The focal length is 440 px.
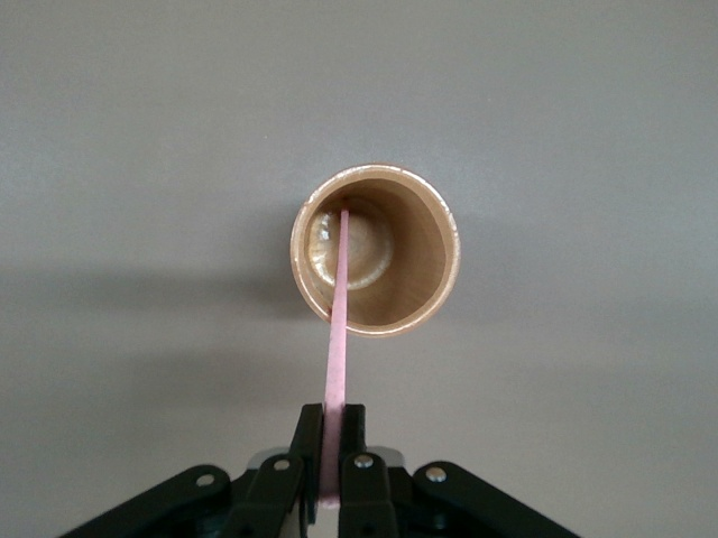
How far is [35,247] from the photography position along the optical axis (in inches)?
11.82

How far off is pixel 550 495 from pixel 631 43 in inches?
14.70

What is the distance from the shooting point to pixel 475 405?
348mm

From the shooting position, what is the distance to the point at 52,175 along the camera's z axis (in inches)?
11.71

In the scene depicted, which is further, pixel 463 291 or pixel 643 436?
pixel 643 436

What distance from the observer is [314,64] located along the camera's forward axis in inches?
12.22

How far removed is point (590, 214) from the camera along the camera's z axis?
344 mm

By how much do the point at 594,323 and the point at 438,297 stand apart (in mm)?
215

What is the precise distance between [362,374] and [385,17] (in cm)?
26.6

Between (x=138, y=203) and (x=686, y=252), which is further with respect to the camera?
(x=686, y=252)

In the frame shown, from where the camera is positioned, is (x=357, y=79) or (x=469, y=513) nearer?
(x=469, y=513)

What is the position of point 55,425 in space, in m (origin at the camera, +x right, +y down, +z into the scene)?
(-0.223, 0.113, 0.313)

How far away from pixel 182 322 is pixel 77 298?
7.4cm

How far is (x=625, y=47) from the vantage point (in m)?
0.336

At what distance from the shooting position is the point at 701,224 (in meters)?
0.357

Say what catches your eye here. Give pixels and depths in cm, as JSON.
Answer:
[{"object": "pink chopstick", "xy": [337, 335], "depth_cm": 18.5}, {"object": "orange-brown cup", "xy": [432, 269], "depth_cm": 22.5}]

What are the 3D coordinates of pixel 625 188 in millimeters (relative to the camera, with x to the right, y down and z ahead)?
(212, -66, 346)

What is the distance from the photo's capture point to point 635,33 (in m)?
0.336
